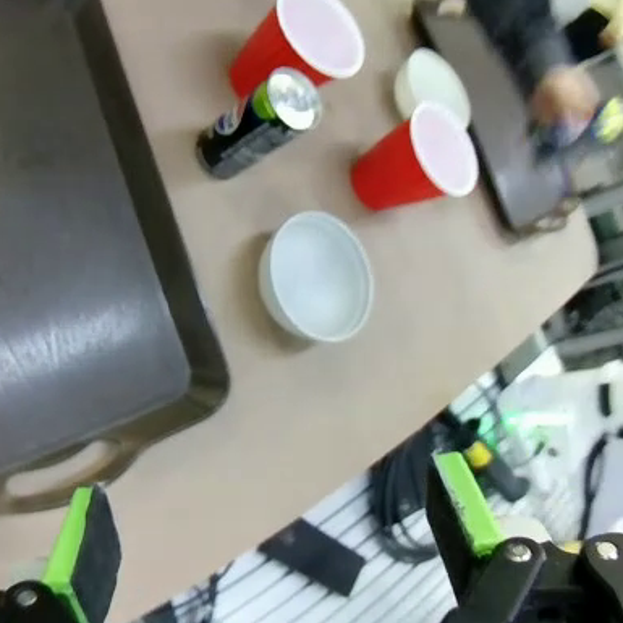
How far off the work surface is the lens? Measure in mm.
Approximately 406 mm
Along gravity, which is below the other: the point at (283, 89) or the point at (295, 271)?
The point at (295, 271)
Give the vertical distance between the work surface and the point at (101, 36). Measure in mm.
Approximately 20 mm
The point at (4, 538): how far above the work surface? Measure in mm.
Approximately 0 mm
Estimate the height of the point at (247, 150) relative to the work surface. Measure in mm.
Approximately 58 mm
